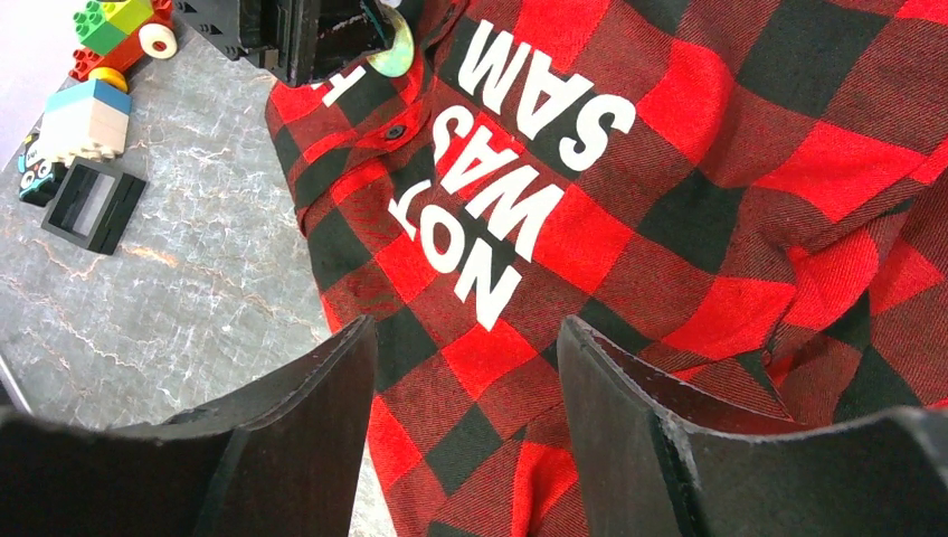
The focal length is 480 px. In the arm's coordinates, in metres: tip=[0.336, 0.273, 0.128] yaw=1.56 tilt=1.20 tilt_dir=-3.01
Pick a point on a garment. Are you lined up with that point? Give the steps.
Garment: at (646, 165)
Spot straight below the gripper: (525, 353)
Error right in the picture ≈ 0.059 m
Error up in the picture ≈ 0.069 m
Picture right, in the arm's axes = (cos(yaw), sin(yaw)) = (cos(1.56), sin(1.56)) = (0.011, 1.000)
Picture up, in the arm's axes = (-sin(yaw), cos(yaw)) = (-1.000, 0.011)
Move = error right × picture right + error up × picture up = 0.059 × (0.011, 1.000) + 0.069 × (-1.000, 0.011) = (-0.068, 0.060) m
New position = tip + move = (0.336, 0.273) + (-0.068, 0.060) = (0.268, 0.333) m
Length of the move = √((-0.068)² + 0.060²) = 0.091 m
Lined up (within 0.02 m)? 0.091 ≥ 0.02, so no
